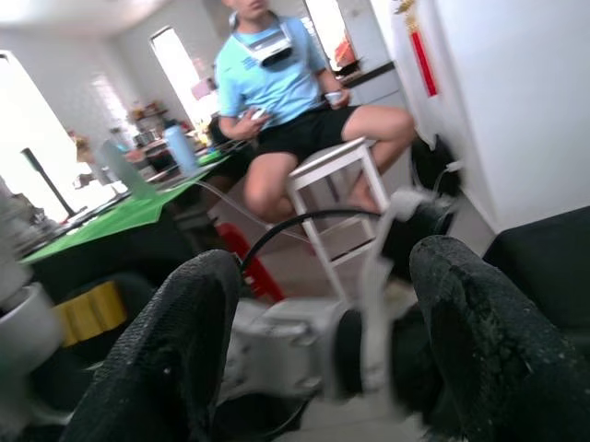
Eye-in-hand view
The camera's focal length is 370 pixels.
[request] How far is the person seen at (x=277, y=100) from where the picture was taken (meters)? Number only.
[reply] 1.30
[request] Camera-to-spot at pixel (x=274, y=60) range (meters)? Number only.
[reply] 1.25
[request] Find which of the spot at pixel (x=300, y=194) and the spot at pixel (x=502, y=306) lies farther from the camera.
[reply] spot at pixel (x=300, y=194)
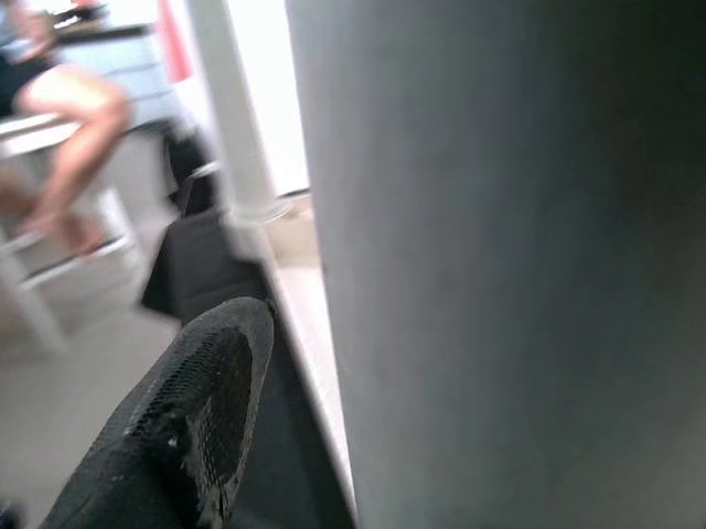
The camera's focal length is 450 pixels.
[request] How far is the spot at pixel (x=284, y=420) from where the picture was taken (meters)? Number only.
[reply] 0.26
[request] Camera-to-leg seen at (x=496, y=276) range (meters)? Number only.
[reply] 0.06
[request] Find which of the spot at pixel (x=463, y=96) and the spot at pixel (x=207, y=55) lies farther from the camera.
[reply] spot at pixel (x=207, y=55)
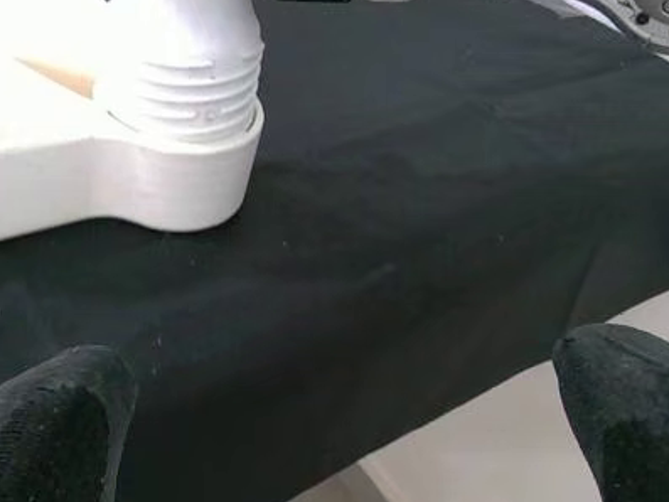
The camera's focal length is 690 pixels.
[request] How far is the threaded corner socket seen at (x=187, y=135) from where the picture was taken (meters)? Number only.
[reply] 0.23
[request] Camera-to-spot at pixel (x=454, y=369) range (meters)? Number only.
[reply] 0.32
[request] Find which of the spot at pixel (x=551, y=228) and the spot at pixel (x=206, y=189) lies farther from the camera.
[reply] spot at pixel (x=551, y=228)
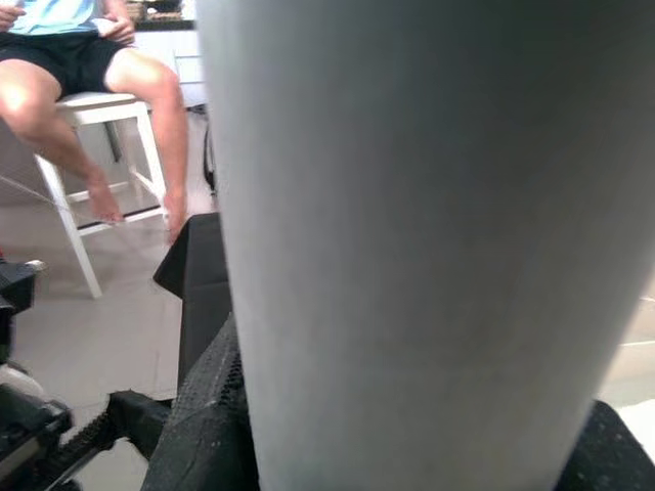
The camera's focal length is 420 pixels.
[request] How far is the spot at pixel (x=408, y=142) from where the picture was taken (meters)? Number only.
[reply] 0.04
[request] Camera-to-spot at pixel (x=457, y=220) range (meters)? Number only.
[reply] 0.04
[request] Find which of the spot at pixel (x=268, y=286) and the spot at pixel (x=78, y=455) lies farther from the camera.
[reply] spot at pixel (x=78, y=455)
